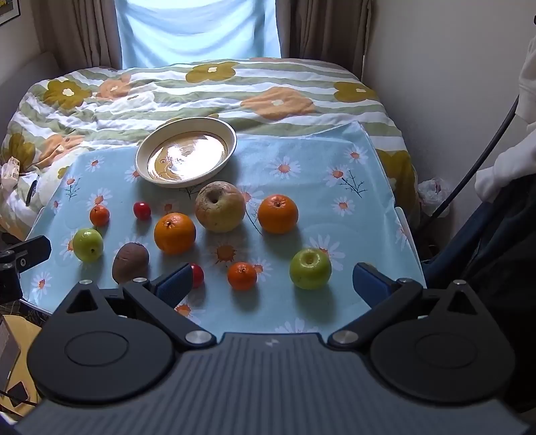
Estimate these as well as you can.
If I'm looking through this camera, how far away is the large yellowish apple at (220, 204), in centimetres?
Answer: about 32.3 cm
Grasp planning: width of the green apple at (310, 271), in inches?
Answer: about 2.0 in
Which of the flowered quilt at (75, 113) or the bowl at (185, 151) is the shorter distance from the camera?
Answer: the bowl
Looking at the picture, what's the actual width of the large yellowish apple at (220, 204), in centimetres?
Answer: about 6.9 cm
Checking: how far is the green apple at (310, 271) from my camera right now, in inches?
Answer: about 11.1 in
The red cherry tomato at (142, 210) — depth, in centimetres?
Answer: about 36.0 cm
